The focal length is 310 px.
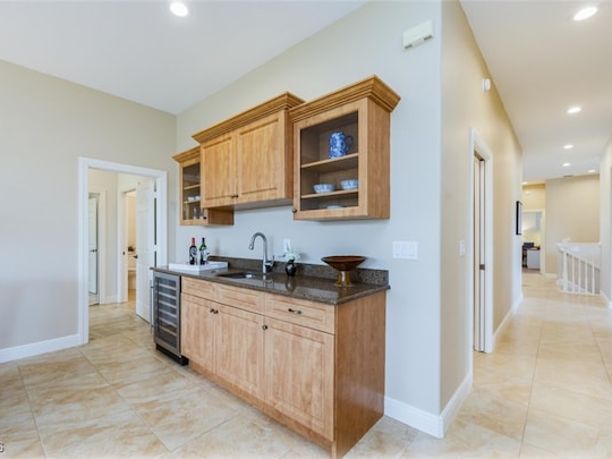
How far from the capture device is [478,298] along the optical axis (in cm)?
329

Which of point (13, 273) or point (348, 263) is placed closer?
point (348, 263)

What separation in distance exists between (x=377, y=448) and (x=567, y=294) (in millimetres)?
6792

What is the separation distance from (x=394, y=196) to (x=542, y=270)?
9.92m

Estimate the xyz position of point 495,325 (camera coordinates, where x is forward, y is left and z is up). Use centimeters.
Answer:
(366, -216, -110)

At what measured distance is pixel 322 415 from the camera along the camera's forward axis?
1711mm

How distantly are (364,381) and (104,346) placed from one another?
2914mm

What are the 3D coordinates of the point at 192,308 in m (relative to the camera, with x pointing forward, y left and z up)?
(2.63, 0.98, -0.68)

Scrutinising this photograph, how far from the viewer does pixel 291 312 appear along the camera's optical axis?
1.87 metres

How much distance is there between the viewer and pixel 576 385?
2607mm

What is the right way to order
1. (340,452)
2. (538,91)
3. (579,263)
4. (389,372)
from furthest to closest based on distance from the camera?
(579,263)
(538,91)
(389,372)
(340,452)

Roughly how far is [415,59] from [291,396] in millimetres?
2263

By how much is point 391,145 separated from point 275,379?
67.3 inches

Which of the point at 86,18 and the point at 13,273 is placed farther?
the point at 13,273

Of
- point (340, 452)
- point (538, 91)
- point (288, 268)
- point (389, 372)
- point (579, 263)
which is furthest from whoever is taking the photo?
point (579, 263)

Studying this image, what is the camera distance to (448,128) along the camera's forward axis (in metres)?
2.08

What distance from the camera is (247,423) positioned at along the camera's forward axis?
78.7 inches

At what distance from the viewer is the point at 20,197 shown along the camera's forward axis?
2.98 meters

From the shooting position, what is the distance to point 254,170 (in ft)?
8.27

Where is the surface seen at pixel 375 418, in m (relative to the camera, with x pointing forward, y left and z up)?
(2.03, -0.44, -1.22)

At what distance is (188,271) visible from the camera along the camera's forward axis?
2.85m

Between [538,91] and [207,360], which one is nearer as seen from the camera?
[207,360]

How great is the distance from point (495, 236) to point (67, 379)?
435cm
